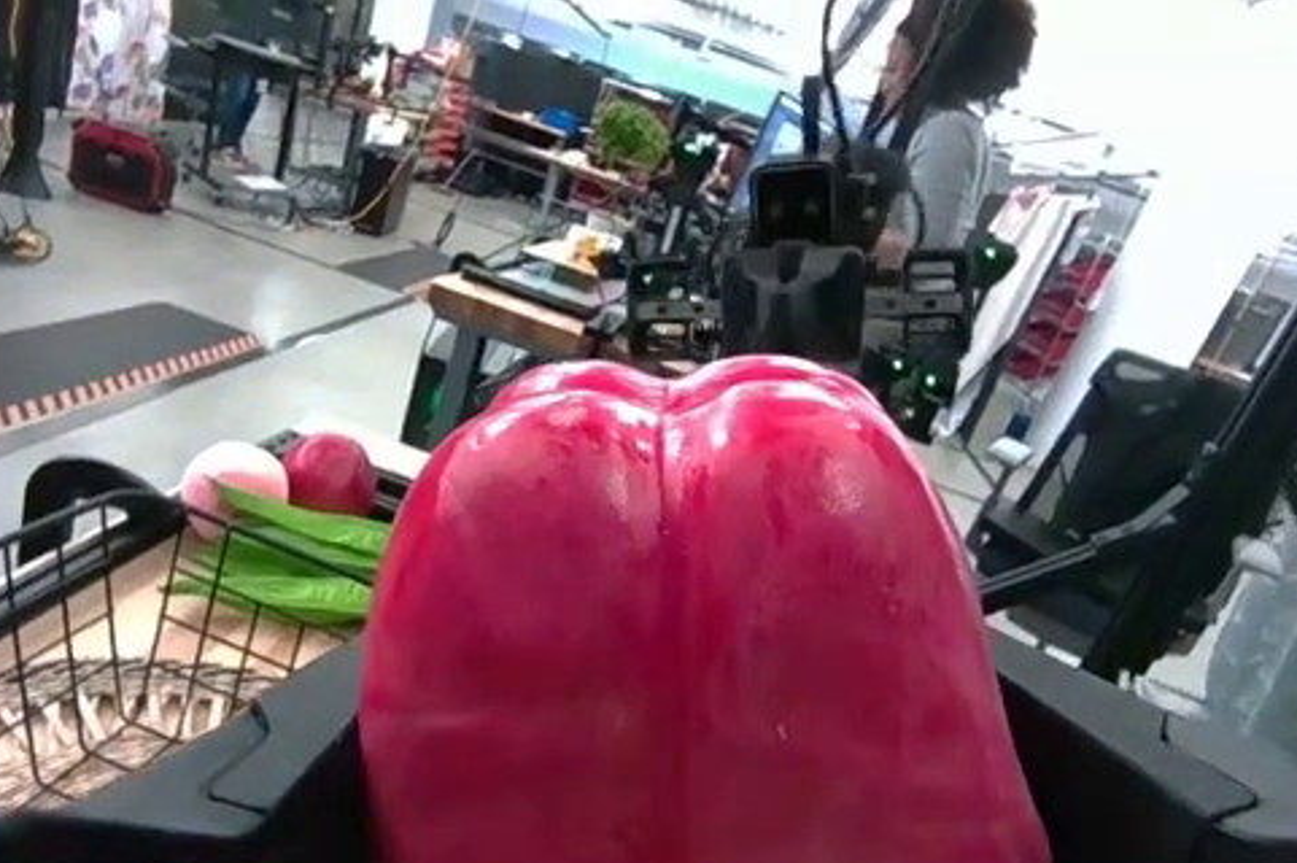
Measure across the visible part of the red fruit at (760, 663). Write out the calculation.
Physical span ≈ 5.4 cm
Endpoints: (368, 663), (990, 663)
Span in the image = 990 - 368 = 622 px
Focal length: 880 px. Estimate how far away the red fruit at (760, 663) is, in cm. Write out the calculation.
Distance = focal length × physical span / span in the image = 880 × 5.4 / 622 = 7.6 cm
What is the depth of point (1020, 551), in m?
2.37
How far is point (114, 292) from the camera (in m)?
3.56
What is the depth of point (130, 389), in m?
2.83
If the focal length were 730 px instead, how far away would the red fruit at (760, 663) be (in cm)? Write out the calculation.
Distance = focal length × physical span / span in the image = 730 × 5.4 / 622 = 6.3 cm
